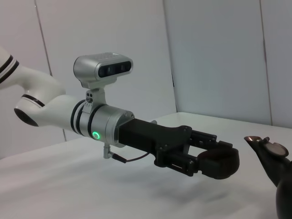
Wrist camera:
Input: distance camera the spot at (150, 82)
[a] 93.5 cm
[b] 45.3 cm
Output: a
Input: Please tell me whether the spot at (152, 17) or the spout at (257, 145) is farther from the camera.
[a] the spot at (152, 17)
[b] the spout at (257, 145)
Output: a
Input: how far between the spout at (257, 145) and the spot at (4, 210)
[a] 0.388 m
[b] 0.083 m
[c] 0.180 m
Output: a
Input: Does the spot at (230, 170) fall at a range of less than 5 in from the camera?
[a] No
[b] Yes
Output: a
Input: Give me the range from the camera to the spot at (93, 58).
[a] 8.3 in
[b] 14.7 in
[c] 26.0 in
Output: b
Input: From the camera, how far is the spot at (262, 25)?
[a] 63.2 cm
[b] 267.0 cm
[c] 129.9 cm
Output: a
